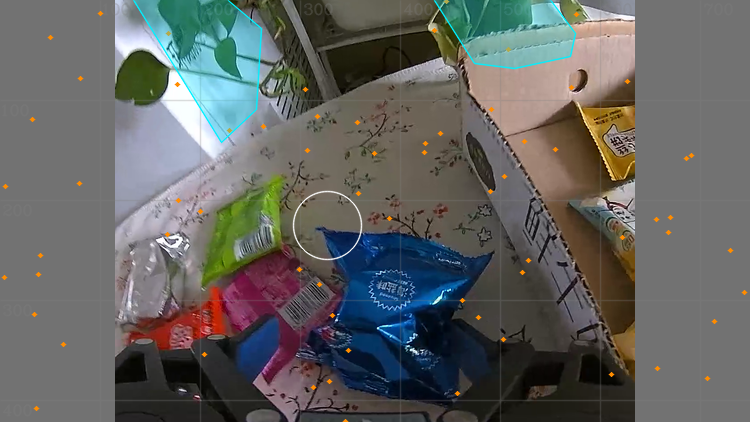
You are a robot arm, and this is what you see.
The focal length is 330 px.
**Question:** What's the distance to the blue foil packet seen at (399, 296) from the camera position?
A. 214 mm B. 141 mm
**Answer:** B

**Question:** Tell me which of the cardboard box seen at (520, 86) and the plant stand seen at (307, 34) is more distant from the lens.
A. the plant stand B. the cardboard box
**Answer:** A

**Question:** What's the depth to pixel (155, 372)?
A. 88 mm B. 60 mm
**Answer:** B

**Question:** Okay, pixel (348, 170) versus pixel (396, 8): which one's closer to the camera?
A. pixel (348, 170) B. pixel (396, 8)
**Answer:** A

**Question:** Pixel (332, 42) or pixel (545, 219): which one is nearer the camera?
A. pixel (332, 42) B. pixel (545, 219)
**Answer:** B

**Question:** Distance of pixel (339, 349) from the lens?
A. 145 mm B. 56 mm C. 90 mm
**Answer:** A

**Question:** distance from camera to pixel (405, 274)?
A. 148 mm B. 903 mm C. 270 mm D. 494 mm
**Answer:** A

